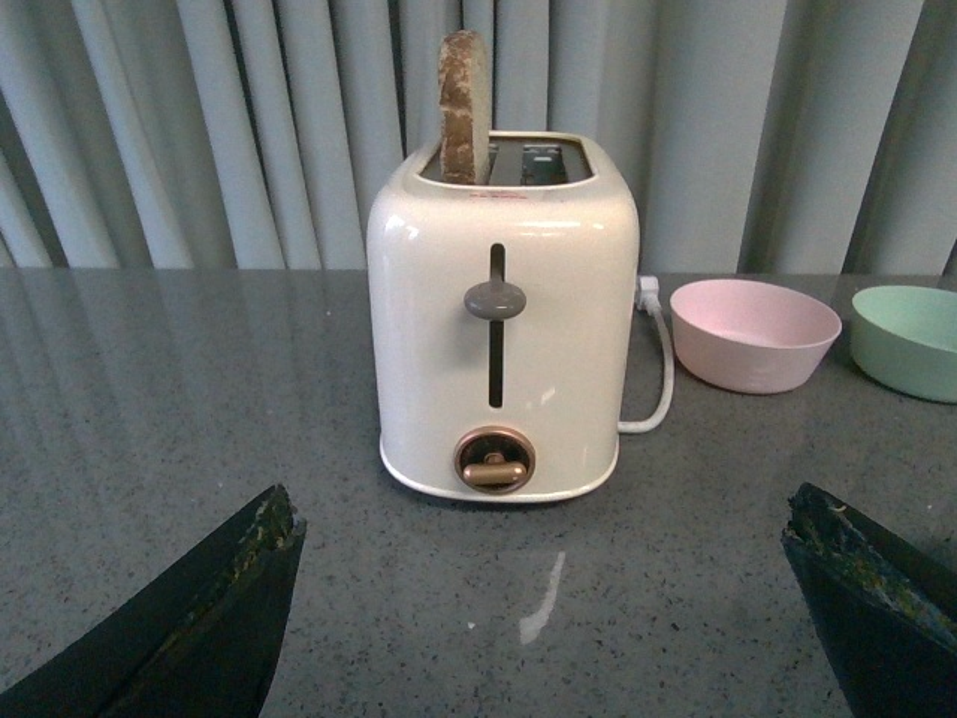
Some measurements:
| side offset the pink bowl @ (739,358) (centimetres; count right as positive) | +16.4 |
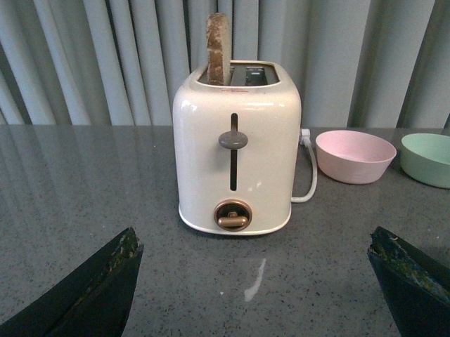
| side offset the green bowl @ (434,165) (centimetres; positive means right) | +28.5 |
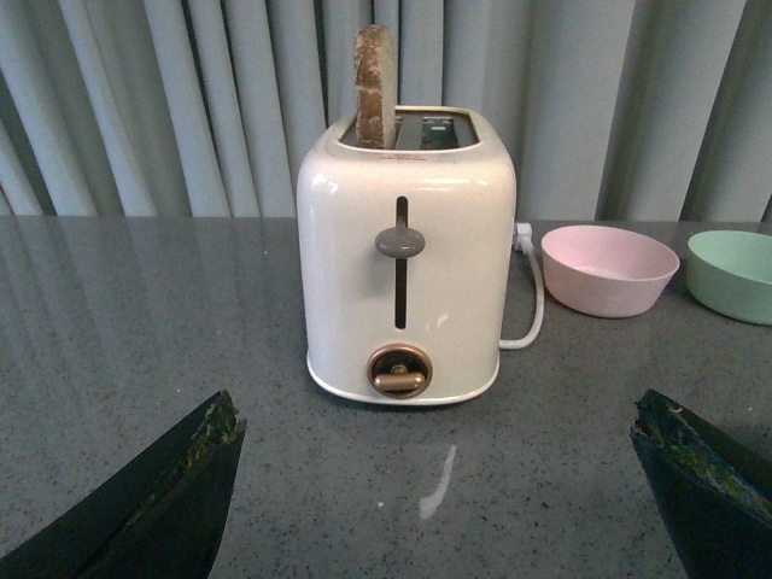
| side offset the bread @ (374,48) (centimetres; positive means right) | -1.5 |
